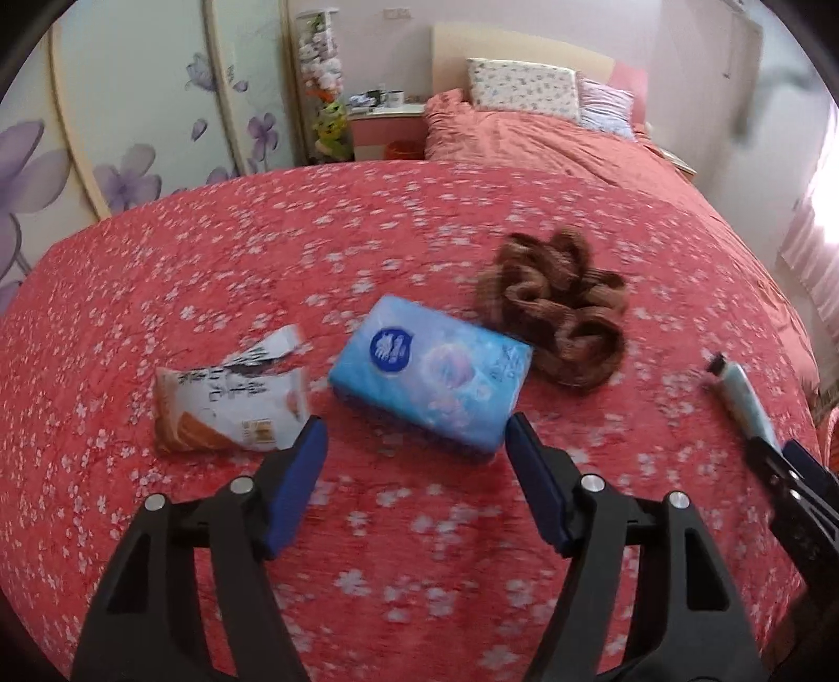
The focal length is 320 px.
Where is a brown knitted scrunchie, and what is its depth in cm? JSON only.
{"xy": [555, 310], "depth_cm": 13.8}
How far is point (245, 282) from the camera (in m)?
0.19
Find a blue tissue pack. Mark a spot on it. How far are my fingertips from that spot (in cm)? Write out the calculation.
Where the fingertips would meet: at (417, 427), depth ≈ 13.1 cm
Blue tissue pack: at (430, 372), depth ≈ 12.7 cm
Ahead = object depth - fingertip depth = 12.7 - 13.1 = -0.4 cm
Right of the fingertips ≈ 0.5 cm
Down from the fingertips ≈ -2.3 cm
Straight-line distance = sqrt(ahead^2 + right^2 + down^2) = sqrt((-0.4)^2 + 0.5^2 + (-2.3)^2) = 2.4 cm
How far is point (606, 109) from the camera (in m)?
1.34
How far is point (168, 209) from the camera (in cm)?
28.3
